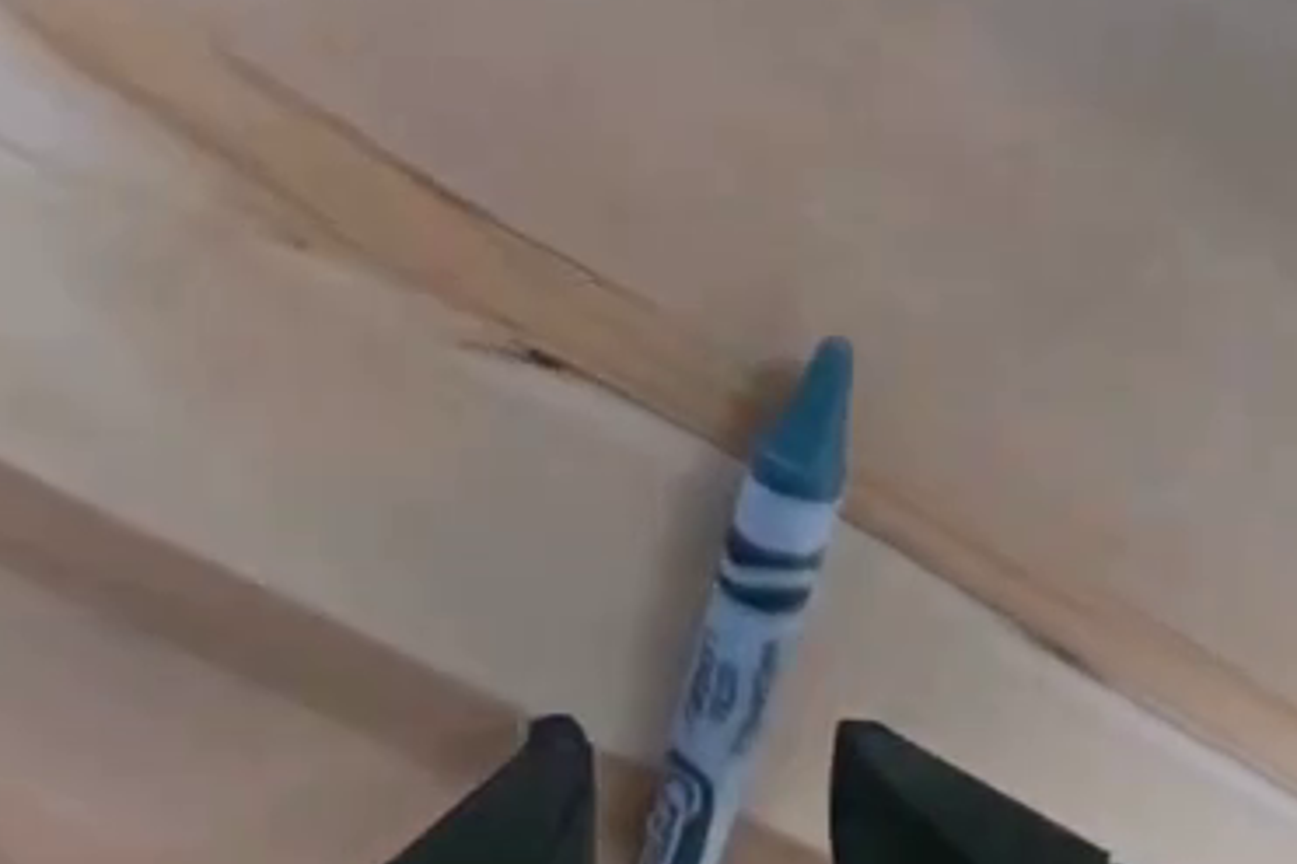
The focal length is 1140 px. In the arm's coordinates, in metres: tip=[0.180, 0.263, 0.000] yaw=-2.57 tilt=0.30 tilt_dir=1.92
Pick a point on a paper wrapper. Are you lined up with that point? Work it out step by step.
Paper wrapper: pixel (732, 673)
Going straight down, the gripper lands at: (733, 730)
Gap right in the picture ≈ 0.000 m
Gap up in the picture ≈ 0.009 m
Picture right, in the arm's axes = (cos(yaw), sin(yaw)) = (cos(-2.57), sin(-2.57)) = (-0.841, -0.541)
Picture up, in the arm's axes = (-sin(yaw), cos(yaw)) = (0.541, -0.841)
Move = gap right · picture right + gap up · picture up = 0.000 · (-0.841, -0.541) + 0.009 · (0.541, -0.841) = (0.005, -0.008) m
Goal = tip + move = (0.180, 0.263) + (0.005, -0.008) = (0.185, 0.255) m
Distance to move = √(0.005² + (-0.008)²) = 0.009 m
Lined up (within 0.02 m)? 0.009 < 0.02, so yes
